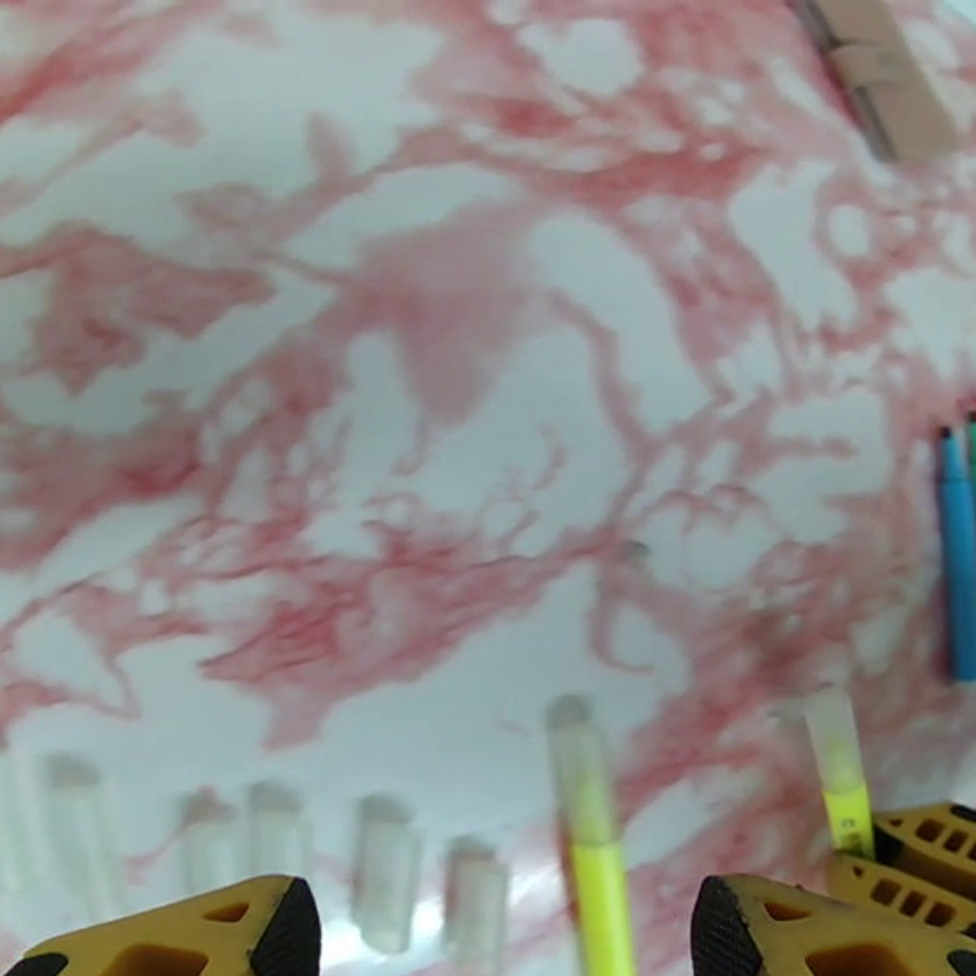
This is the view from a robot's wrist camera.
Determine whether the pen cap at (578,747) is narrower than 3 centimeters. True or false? true
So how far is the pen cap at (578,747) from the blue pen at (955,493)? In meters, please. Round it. 0.21
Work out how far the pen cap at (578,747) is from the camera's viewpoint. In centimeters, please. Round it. 22
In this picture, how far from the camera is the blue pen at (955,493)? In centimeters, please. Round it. 29
